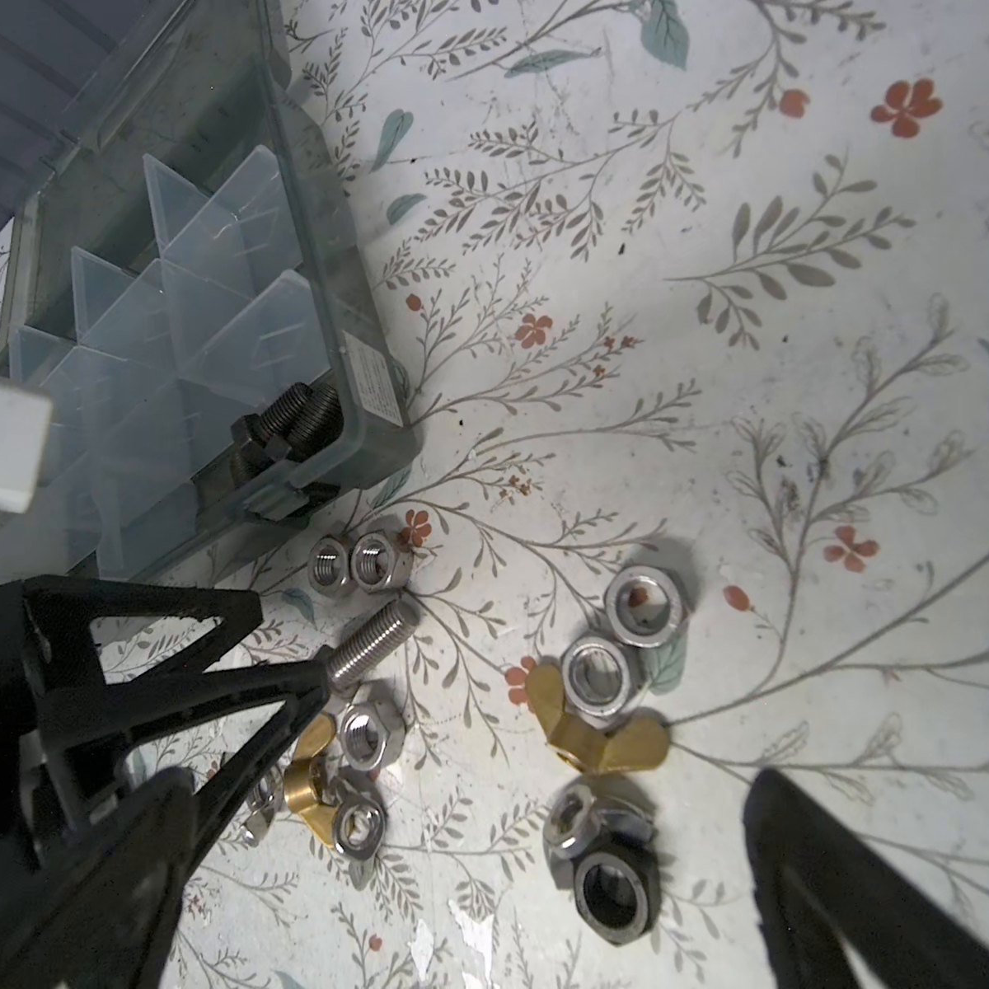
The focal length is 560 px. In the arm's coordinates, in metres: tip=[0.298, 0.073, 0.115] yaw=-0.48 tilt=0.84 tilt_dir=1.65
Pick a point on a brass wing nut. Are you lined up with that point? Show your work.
Brass wing nut: at (622, 750)
Spot straight below the gripper: (615, 713)
Offset right in the picture ≈ 0.000 m
Offset up in the picture ≈ -0.010 m
Picture right, in the arm's axes = (cos(yaw), sin(yaw)) = (cos(-0.48), sin(-0.48)) = (0.887, -0.462)
Picture up, in the arm's axes = (-sin(yaw), cos(yaw)) = (0.462, 0.887)
Move = offset right * picture right + offset up * picture up = 0.000 * (0.887, -0.462) + (-0.010) * (0.462, 0.887) = (-0.005, -0.009) m
Target = tip + move = (0.298, 0.073) + (-0.005, -0.009) = (0.293, 0.064) m
Distance to move = sqrt((-0.005)^2 + (-0.009)^2) = 0.010 m
Lined up (within 0.02 m)? 0.010 < 0.02, so yes
